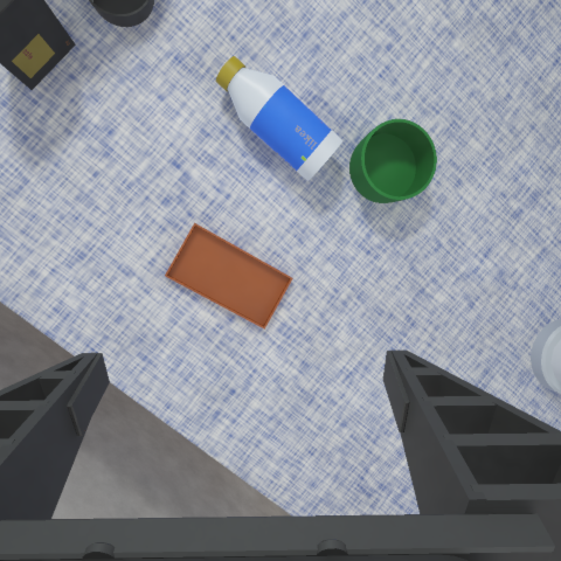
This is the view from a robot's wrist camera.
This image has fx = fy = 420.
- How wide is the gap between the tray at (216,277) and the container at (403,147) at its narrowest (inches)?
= 4.6
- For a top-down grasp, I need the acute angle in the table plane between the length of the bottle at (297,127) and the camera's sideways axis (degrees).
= 40
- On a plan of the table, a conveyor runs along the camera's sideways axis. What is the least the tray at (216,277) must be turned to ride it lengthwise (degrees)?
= 29
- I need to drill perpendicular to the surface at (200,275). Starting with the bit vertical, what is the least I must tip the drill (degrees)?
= 0
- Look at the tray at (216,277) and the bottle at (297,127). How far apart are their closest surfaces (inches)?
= 3.7
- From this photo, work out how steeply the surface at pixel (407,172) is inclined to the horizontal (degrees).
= 0
